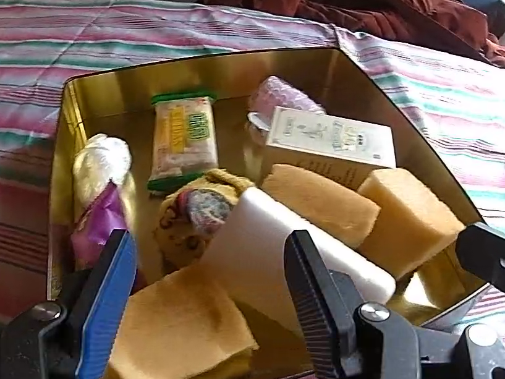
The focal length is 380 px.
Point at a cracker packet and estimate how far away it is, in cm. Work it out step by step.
Pixel: (184, 138)
Opposite edges: (152, 143), (215, 142)
Apparent size = √((215 - 152)² + (143 - 142)²) = 63 px
Real size ≈ 5.3 cm
Distance from the camera = focal length × real size / apparent size = 380 × 5.3 / 63 = 32.0 cm
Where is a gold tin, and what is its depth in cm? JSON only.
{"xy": [206, 76], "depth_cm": 37.0}
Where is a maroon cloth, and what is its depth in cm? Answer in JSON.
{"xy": [373, 8], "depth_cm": 62.9}
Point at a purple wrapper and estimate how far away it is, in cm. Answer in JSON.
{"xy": [94, 231], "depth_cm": 22.2}
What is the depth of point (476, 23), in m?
0.595
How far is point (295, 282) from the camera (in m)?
0.104
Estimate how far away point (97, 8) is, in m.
0.567
